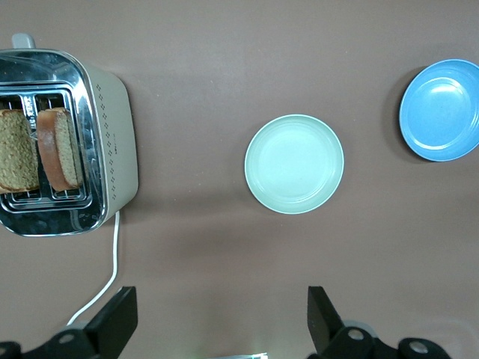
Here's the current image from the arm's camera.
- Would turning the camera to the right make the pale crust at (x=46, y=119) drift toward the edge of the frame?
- yes
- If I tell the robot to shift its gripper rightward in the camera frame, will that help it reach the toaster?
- no
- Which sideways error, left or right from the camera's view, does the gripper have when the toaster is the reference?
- right
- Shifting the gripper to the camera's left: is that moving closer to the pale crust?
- yes
